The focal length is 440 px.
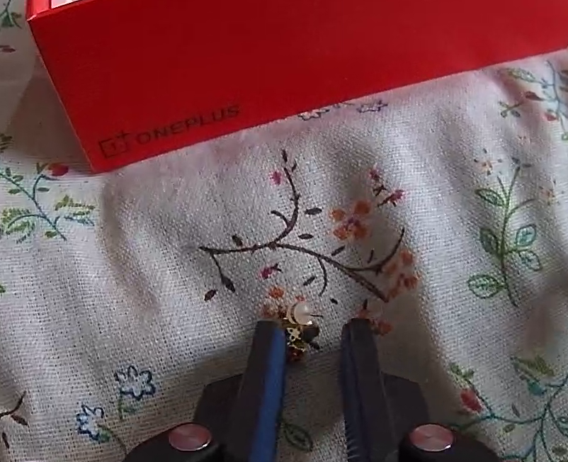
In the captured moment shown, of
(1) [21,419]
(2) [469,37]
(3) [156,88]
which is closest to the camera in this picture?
(1) [21,419]

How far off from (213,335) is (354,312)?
3.5cm

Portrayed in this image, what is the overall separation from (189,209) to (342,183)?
42 millimetres

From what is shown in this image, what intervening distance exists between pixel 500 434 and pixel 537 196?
0.229ft

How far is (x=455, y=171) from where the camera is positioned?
14.3 cm

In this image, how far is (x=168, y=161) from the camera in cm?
14.7

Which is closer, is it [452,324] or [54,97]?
[452,324]

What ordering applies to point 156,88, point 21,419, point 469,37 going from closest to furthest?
point 21,419, point 156,88, point 469,37

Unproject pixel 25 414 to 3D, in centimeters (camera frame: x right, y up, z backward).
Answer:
(-6.3, -4.5, -10.9)

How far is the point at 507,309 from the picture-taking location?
12.5 centimetres

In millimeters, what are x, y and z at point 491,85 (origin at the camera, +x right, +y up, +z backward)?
(70, 49, -160)

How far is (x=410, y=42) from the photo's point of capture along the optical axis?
144mm

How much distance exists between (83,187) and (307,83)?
0.236 feet

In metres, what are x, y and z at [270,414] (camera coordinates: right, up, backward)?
(-0.003, -0.033, -0.091)

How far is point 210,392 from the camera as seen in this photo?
103mm

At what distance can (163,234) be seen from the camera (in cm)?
13.6

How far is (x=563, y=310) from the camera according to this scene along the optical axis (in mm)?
124

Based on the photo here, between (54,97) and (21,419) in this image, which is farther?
(54,97)

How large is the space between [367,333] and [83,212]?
0.084m

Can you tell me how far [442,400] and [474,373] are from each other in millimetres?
11

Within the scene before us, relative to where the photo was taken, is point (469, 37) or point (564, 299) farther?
point (469, 37)

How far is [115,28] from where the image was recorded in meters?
0.109

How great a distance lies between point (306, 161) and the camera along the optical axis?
0.145 m
